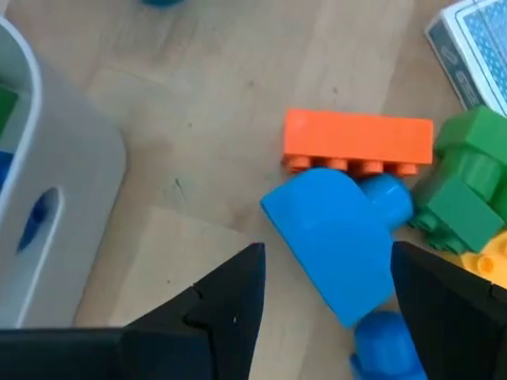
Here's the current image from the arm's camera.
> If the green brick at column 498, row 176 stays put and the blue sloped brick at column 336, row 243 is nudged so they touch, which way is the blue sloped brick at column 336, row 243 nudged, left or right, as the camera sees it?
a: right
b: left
a
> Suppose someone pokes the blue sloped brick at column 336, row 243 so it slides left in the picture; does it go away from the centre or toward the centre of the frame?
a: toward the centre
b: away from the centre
a
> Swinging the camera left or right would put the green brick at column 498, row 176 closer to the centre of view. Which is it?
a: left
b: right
b
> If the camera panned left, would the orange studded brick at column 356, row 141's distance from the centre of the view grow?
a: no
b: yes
b
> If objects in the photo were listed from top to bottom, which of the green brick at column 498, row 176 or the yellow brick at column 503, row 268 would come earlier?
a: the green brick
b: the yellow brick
a
